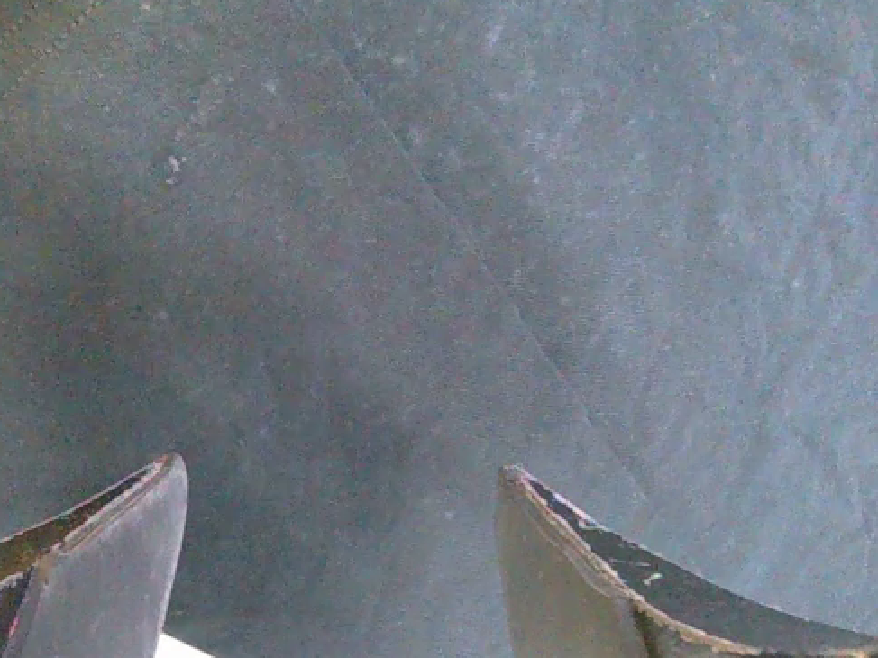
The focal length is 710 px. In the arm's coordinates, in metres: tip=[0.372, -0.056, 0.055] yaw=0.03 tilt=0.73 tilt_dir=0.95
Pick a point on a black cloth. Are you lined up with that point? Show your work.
Black cloth: pixel (424, 229)
Spot straight below the gripper: (273, 421)
Error right in the image ≈ 0.042 m
Error up in the image ≈ 0.048 m
Image right, in the arm's axes = (cos(yaw), sin(yaw)) = (cos(0.03), sin(0.03)) = (1.000, 0.030)
Image up, in the arm's axes = (-sin(yaw), cos(yaw)) = (-0.030, 1.000)
Move = error right × image right + error up × image up = 0.042 × (1.000, 0.030) + 0.048 × (-0.030, 1.000) = (0.041, 0.049) m
Target = tip + move = (0.372, -0.056) + (0.041, 0.049) = (0.413, -0.007) m
Length of the move = √(0.041² + 0.049²) = 0.064 m
Lined up (within 0.02 m)? 0.064 ≥ 0.02, so no
